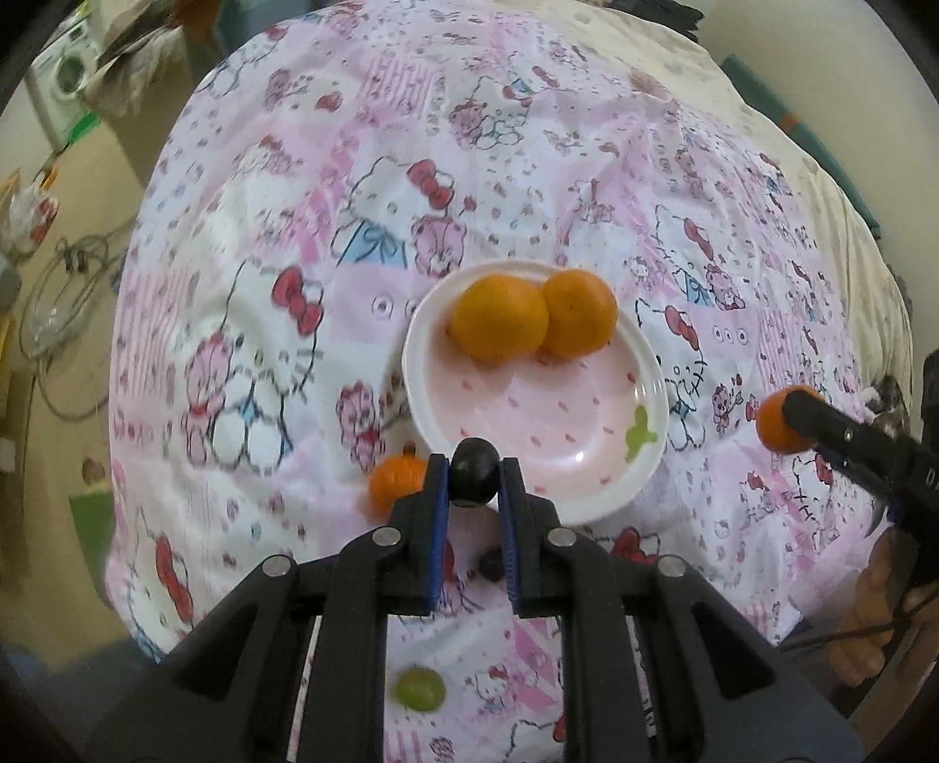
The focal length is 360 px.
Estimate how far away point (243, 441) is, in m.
0.17
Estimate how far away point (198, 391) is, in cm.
17.6
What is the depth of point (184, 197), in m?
0.21
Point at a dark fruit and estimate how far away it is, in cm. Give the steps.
Position in the image: (474, 465)
Edges: (472, 506), (475, 438)
Apparent size = √((475 − 472)² + (506 − 438)²) = 68 px
Physical size ≈ 2.3 cm
Depth = focal length × physical size / apparent size = 360 × 2.3 / 68 = 12.2 cm
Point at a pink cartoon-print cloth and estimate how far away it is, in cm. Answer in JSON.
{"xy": [370, 149], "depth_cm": 28.3}
